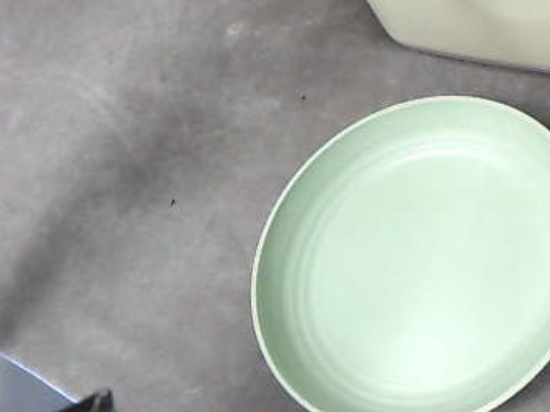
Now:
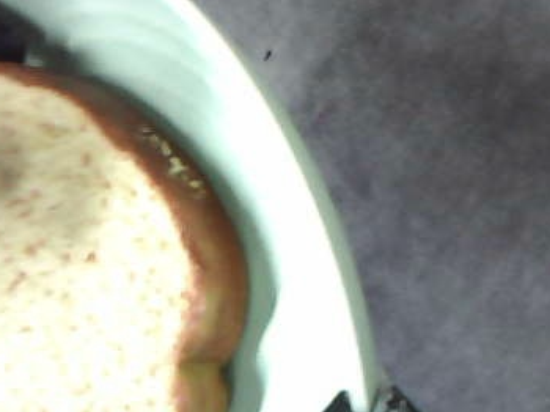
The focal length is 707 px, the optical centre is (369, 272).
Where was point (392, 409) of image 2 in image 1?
on the gripper
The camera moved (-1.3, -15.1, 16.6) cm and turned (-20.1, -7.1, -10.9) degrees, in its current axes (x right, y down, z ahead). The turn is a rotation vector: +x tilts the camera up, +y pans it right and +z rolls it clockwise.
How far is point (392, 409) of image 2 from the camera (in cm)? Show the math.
Same point in image 1: it moves with the camera, so can't triangulate
Depth: about 12.1 cm
